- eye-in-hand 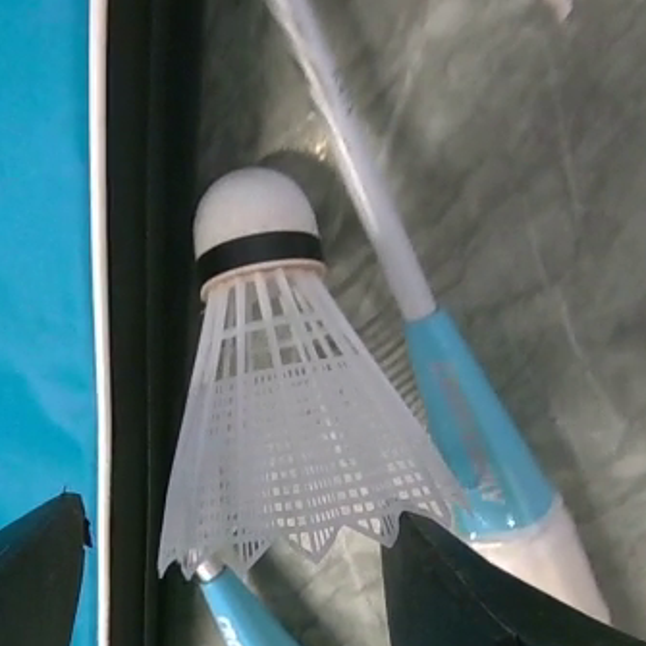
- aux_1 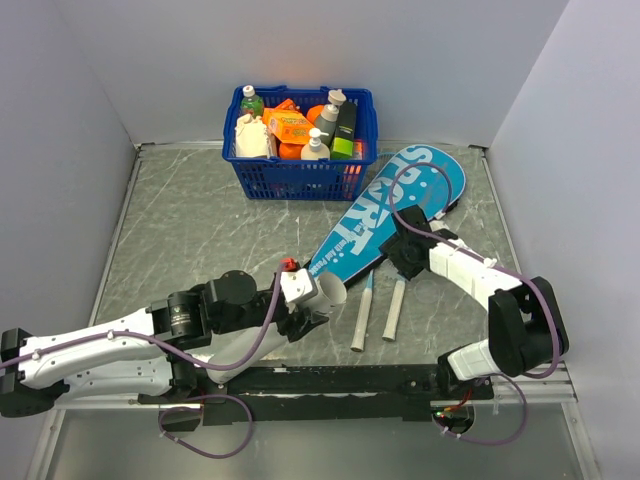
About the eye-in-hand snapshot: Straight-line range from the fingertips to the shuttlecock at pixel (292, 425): 2.2 centimetres.
